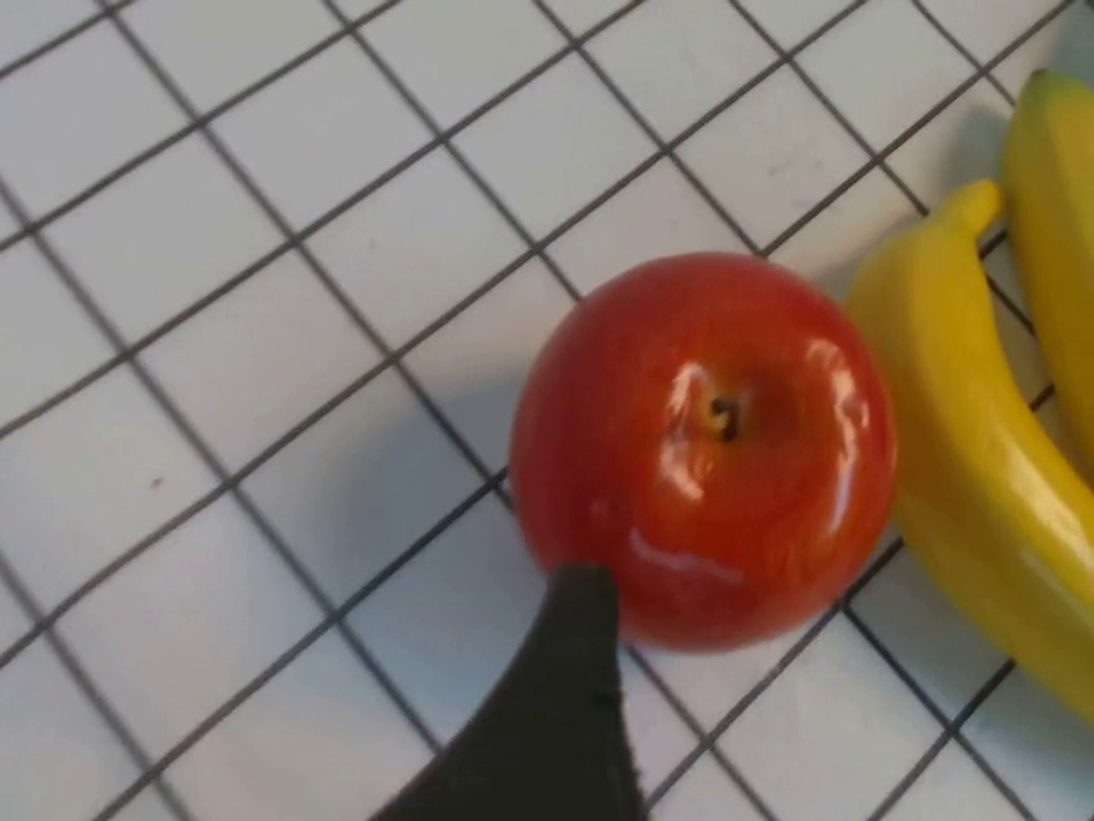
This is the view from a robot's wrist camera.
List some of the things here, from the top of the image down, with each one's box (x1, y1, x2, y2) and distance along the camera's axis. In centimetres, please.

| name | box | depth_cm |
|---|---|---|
| yellow banana | [1002, 72, 1094, 479] | 25.6 |
| yellow banana | [846, 180, 1094, 725] | 21.6 |
| red apple | [509, 253, 896, 650] | 17.8 |

